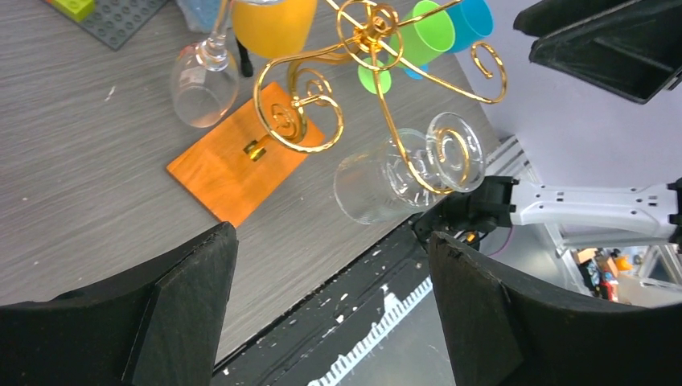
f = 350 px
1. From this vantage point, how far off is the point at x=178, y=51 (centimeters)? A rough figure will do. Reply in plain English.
The camera is 50 cm from the point at x=178, y=51.
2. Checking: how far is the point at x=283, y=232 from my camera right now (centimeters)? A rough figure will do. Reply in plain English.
I'd estimate 52 cm.
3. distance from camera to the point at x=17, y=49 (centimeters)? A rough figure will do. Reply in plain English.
41 cm from the camera.
